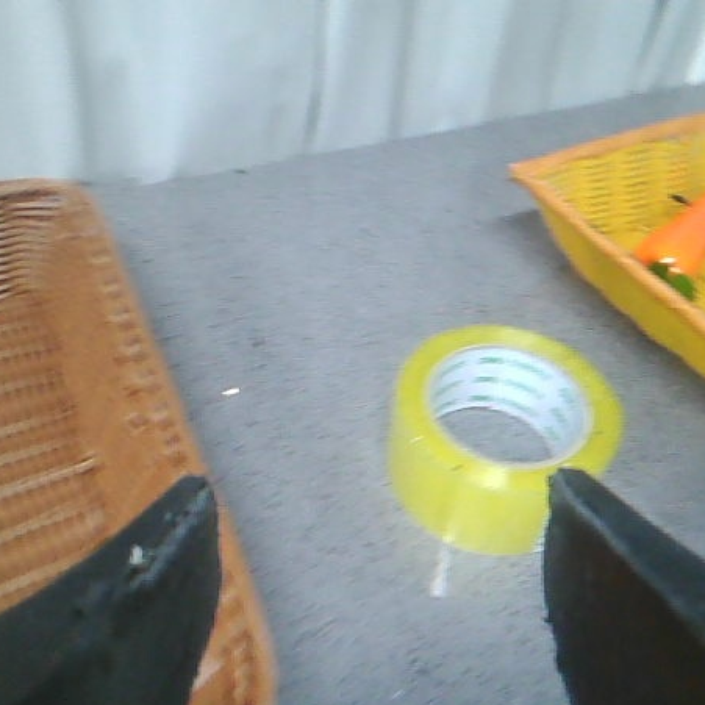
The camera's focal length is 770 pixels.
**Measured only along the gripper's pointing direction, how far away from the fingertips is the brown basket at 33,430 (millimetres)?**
242 millimetres

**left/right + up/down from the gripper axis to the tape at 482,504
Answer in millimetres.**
right 48 millimetres; down 116 millimetres

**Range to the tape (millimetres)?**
345 millimetres

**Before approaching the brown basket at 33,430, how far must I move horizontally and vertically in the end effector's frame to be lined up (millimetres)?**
left 164 millimetres; down 99 millimetres

